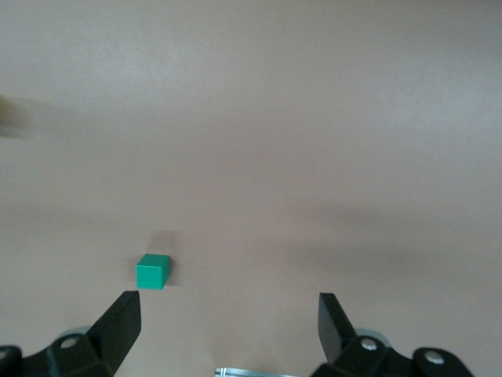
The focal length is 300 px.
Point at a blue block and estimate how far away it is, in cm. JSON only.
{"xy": [154, 266], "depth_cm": 56.5}
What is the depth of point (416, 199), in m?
0.584
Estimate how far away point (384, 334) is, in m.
0.650
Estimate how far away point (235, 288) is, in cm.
62.6
